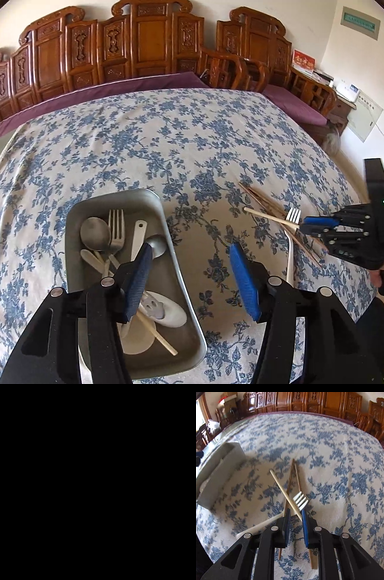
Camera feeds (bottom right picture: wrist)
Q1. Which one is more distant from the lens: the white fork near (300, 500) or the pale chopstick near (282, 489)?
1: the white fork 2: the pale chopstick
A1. 2

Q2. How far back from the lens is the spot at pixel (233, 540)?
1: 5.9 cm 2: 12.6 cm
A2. 2

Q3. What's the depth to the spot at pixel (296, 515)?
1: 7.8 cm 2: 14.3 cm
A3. 2

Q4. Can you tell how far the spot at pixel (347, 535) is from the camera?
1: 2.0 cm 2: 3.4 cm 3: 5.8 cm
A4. 3

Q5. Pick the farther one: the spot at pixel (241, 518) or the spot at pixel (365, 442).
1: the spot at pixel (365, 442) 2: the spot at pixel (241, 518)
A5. 1

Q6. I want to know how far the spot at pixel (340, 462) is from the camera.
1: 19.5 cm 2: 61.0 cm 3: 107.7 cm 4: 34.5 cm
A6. 1

